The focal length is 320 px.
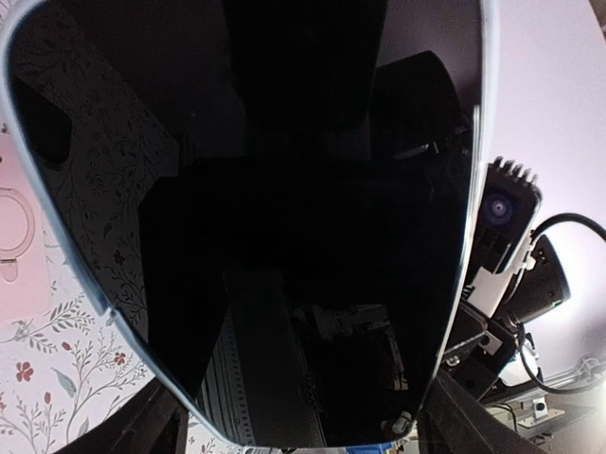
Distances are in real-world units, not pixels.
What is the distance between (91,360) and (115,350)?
3.1cm

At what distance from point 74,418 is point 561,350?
0.978m

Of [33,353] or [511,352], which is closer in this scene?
[511,352]

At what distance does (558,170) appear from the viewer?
54.3 centimetres

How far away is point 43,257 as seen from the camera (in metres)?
0.207

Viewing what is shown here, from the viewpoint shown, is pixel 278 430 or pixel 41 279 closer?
pixel 278 430

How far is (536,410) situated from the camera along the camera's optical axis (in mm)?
599

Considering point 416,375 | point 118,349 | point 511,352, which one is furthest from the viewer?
point 118,349

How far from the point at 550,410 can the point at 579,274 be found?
1.231ft

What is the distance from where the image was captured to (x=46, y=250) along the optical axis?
218 millimetres

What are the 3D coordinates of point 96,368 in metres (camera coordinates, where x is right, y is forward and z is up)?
(-0.185, 0.233, -0.132)

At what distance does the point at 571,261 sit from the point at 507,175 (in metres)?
0.708

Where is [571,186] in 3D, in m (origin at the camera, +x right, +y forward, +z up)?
(0.601, 0.539, 0.080)

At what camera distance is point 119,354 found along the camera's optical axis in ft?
0.869

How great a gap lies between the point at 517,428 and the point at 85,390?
91.2cm

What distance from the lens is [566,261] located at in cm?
57.3

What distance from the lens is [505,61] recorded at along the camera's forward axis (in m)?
0.534

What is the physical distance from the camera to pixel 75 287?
0.783ft

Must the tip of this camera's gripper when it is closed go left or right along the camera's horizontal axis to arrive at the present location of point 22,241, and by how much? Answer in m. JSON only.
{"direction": "left", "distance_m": 0.217}

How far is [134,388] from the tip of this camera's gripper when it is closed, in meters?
0.266

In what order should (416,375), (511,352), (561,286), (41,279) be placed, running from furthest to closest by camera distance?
(41,279) > (561,286) > (511,352) > (416,375)

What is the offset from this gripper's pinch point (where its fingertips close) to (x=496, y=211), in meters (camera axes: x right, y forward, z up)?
(0.092, 0.039, 0.057)

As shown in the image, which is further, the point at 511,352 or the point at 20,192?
the point at 20,192

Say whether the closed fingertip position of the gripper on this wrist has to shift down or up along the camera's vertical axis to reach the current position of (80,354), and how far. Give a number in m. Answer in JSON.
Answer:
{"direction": "down", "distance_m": 0.064}

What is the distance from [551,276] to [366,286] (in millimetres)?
195

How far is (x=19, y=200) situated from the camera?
0.190 m

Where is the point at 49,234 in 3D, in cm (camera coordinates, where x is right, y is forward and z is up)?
(-21.9, 22.4, -1.0)
